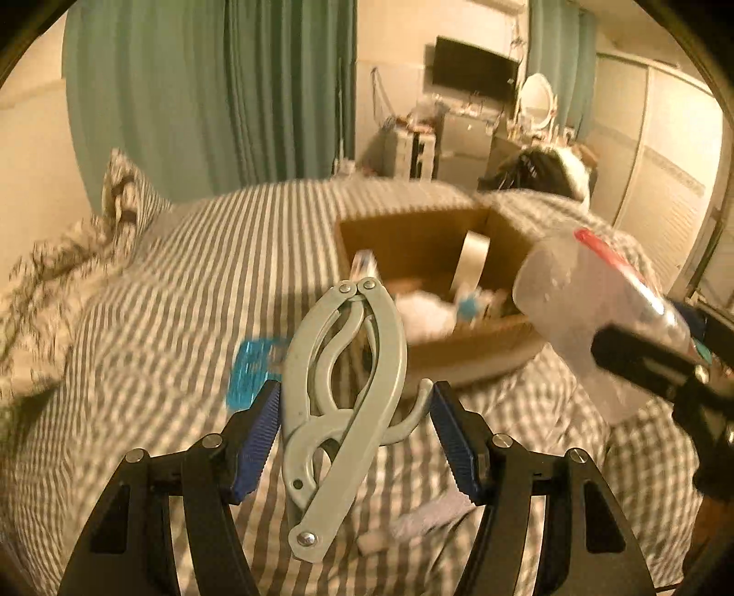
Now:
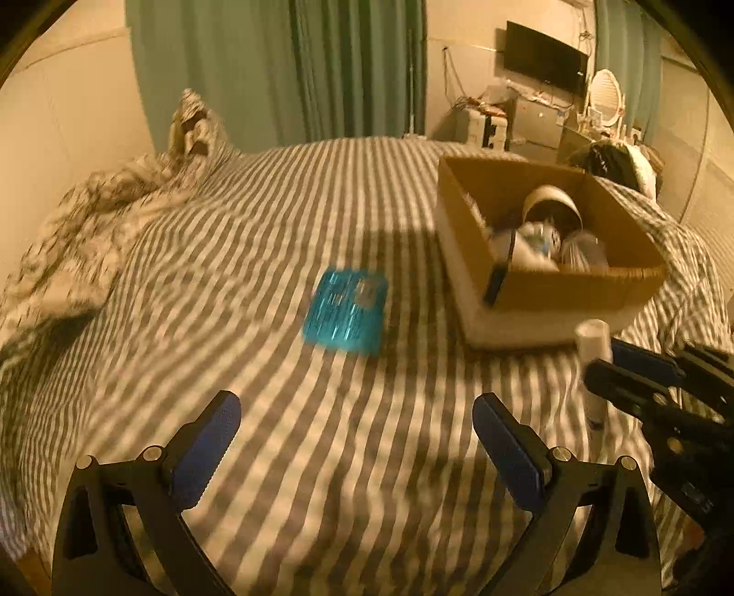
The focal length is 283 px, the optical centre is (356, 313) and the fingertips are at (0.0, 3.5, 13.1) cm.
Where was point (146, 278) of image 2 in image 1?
[95, 359]
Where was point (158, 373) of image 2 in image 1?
[119, 454]
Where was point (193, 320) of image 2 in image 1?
[138, 402]
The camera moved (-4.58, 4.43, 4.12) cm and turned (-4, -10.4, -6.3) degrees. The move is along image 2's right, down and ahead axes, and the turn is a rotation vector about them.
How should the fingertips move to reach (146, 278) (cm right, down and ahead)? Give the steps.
In image 1: (95, 359)
Lens distortion: too large to triangulate
Depth by eye ≈ 24.8 cm
Right of the camera ≈ -23.1 cm
Down from the camera ≈ -3.9 cm
From the fingertips = (right, down, depth) - fingertips = (-23.1, -3.9, 24.8) - (0.0, 3.5, 13.1) = (-23.1, -7.4, 11.7) cm
Between the fingers? no
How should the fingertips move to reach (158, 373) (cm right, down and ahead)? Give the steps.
In image 1: (119, 454)
Lens distortion: too large to triangulate
Depth by eye ≈ 14.6 cm
Right of the camera ≈ -12.7 cm
Down from the camera ≈ 3.8 cm
From the fingertips = (right, down, depth) - fingertips = (-12.7, 3.8, 14.6) - (0.0, 3.5, 13.1) = (-12.7, 0.3, 1.5) cm
Between the fingers? no
